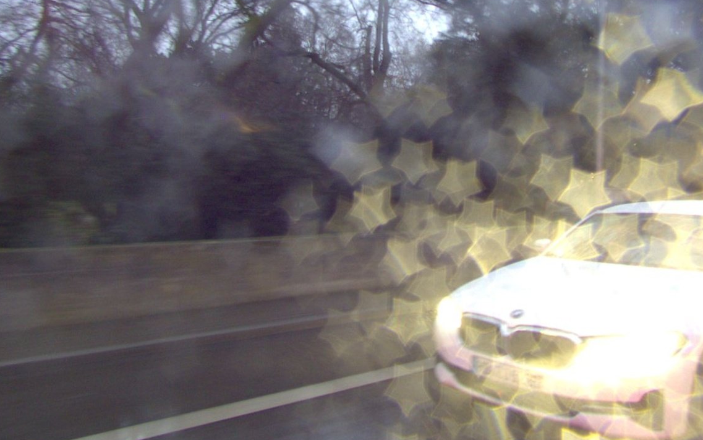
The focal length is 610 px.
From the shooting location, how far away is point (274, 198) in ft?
30.3

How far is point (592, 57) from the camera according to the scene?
15.3 m

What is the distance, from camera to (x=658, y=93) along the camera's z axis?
629 inches

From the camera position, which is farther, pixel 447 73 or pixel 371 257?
pixel 447 73

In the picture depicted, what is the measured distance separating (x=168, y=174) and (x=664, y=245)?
21.9 ft

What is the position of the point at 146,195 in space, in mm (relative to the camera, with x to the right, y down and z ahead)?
(-3024, -358, 9146)

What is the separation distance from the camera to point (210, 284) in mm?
7294

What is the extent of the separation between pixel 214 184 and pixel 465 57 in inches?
238

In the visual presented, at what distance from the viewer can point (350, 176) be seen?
10.0 m

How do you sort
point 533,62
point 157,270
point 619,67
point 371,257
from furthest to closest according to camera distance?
point 619,67 → point 533,62 → point 371,257 → point 157,270

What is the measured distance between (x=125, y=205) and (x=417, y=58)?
6.39m

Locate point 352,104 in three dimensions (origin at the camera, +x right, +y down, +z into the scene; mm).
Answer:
(47, -4054, 22131)

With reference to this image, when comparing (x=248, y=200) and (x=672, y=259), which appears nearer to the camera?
(x=672, y=259)

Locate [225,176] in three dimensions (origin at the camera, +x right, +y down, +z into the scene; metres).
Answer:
(-1.82, -0.61, 8.97)

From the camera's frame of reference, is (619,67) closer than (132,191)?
No

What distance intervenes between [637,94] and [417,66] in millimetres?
7224

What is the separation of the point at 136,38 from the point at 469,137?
6247 mm

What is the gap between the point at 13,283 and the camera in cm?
599

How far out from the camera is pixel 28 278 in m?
6.06

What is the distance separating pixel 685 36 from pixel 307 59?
12518mm

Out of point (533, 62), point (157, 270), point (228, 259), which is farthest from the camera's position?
point (533, 62)

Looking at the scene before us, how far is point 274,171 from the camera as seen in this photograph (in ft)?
30.0

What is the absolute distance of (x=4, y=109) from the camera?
7132mm
